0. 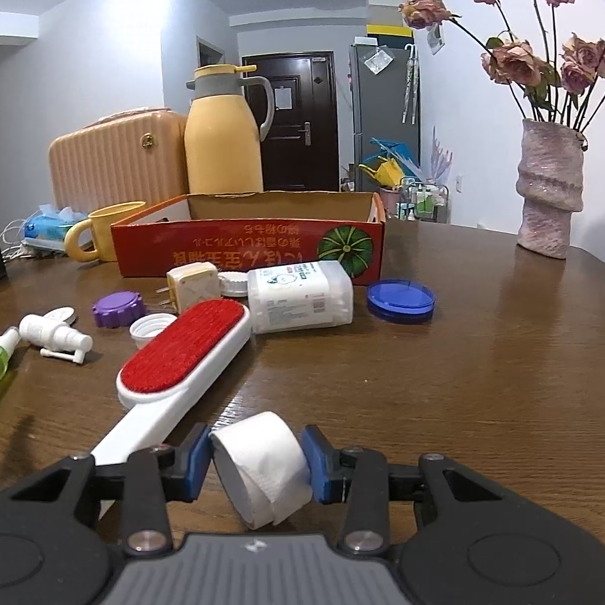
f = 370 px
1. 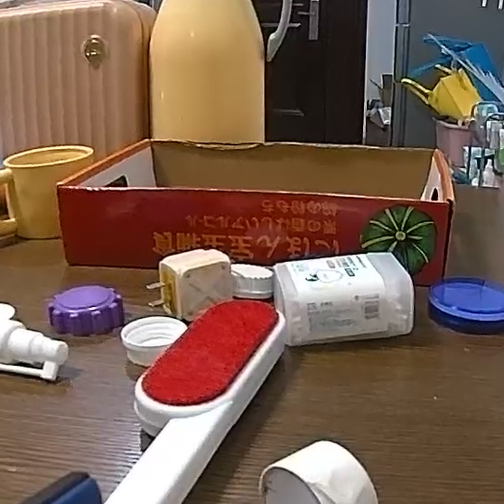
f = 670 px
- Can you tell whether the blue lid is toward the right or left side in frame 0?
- right
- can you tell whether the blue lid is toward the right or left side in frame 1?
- right
